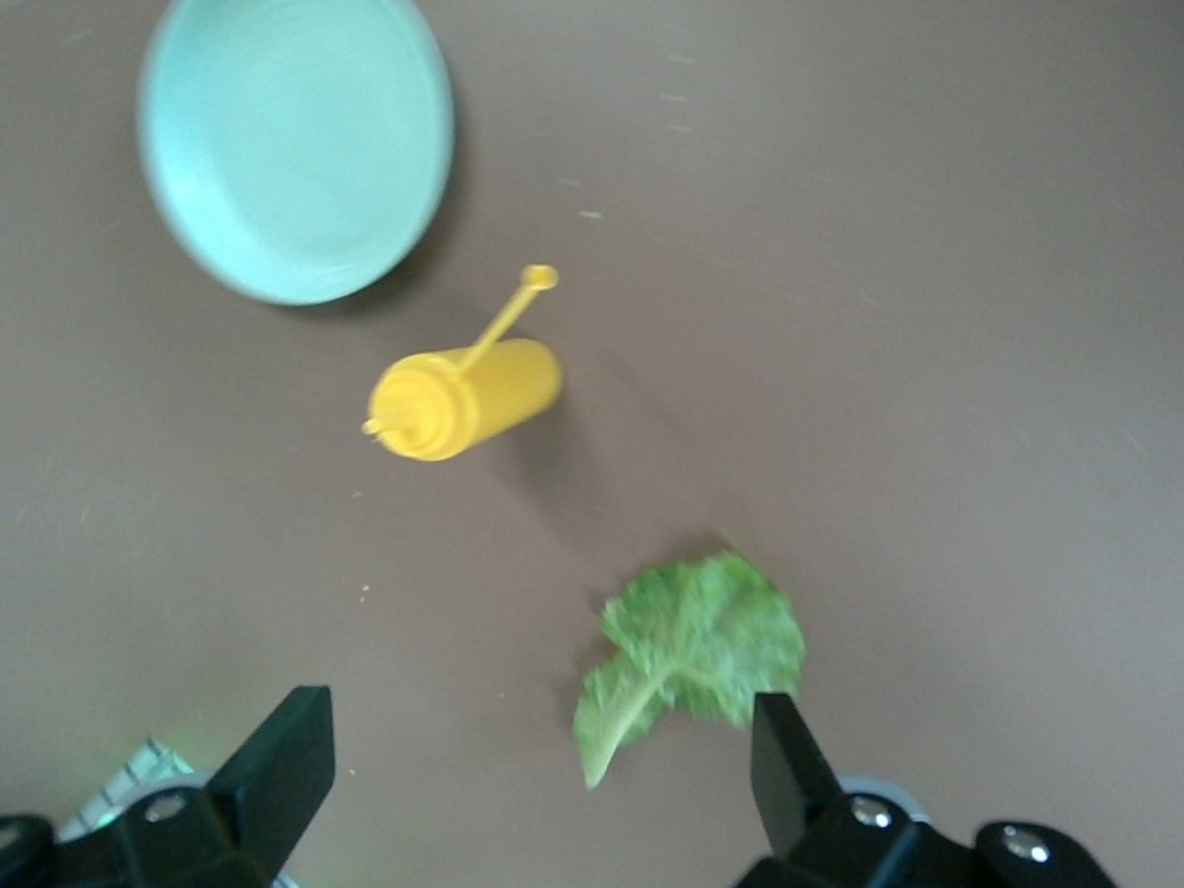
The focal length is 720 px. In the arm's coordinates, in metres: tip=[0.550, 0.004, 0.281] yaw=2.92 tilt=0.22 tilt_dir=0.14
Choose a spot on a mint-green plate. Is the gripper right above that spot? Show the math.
Mint-green plate: pixel (298, 115)
Where the gripper would land: (670, 456)
Offset right in the image: about -0.231 m
Offset up in the image: about 0.209 m
Image right, in the arm's axes = (cos(yaw), sin(yaw)) = (cos(2.92), sin(2.92)) = (-0.976, 0.220)
Image up, in the arm's axes = (-sin(yaw), cos(yaw)) = (-0.220, -0.976)
Move = offset right * image right + offset up * image up = -0.231 * (-0.976, 0.220) + 0.209 * (-0.220, -0.976) = (0.179, -0.255) m
Goal = tip + move = (0.550, 0.004) + (0.179, -0.255) = (0.729, -0.251) m
Distance to move = sqrt(0.179^2 + (-0.255)^2) = 0.312 m
Lined up (within 0.02 m)? 0.312 >= 0.02, so no
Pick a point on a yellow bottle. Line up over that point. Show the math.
Yellow bottle: pixel (437, 402)
Where the gripper would land: (670, 456)
Offset right in the image: about -0.082 m
Offset up in the image: about 0.051 m
Image right, in the arm's axes = (cos(yaw), sin(yaw)) = (cos(2.92), sin(2.92)) = (-0.976, 0.220)
Image up, in the arm's axes = (-sin(yaw), cos(yaw)) = (-0.220, -0.976)
Move = offset right * image right + offset up * image up = -0.082 * (-0.976, 0.220) + 0.051 * (-0.220, -0.976) = (0.069, -0.068) m
Goal = tip + move = (0.550, 0.004) + (0.069, -0.068) = (0.619, -0.064) m
Distance to move = sqrt(0.069^2 + (-0.068)^2) = 0.097 m
Already lined up (within 0.02 m)? 0.097 >= 0.02, so no
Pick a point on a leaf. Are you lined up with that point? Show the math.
Leaf: pixel (705, 633)
Where the gripper would land: (670, 456)
Offset right in the image: about 0.024 m
Offset up in the image: about -0.104 m
Image right, in the arm's axes = (cos(yaw), sin(yaw)) = (cos(2.92), sin(2.92)) = (-0.976, 0.220)
Image up, in the arm's axes = (-sin(yaw), cos(yaw)) = (-0.220, -0.976)
Move = offset right * image right + offset up * image up = 0.024 * (-0.976, 0.220) + (-0.104) * (-0.220, -0.976) = (-0.001, 0.107) m
Goal = tip + move = (0.550, 0.004) + (-0.001, 0.107) = (0.549, 0.111) m
Distance to move = sqrt((-0.001)^2 + 0.107^2) = 0.107 m
Lined up (within 0.02 m)? 0.107 >= 0.02, so no
